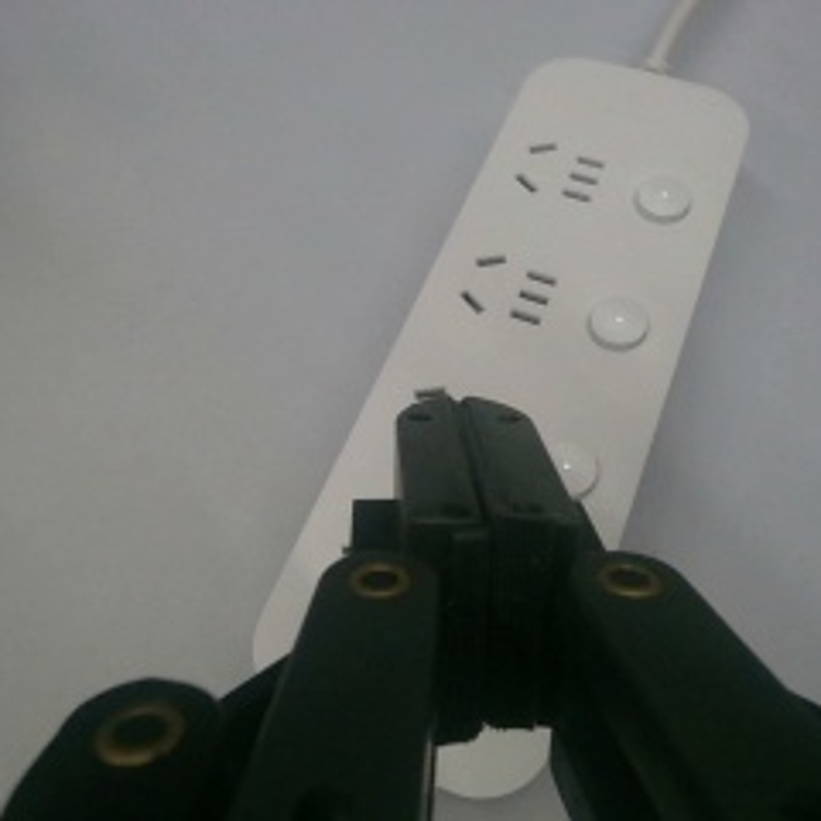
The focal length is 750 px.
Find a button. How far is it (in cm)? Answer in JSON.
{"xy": [617, 323], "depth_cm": 18.5}
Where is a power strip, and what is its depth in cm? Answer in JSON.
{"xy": [549, 319], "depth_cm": 18.9}
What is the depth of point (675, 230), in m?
0.197
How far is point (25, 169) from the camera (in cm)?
27.0
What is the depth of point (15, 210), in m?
0.262
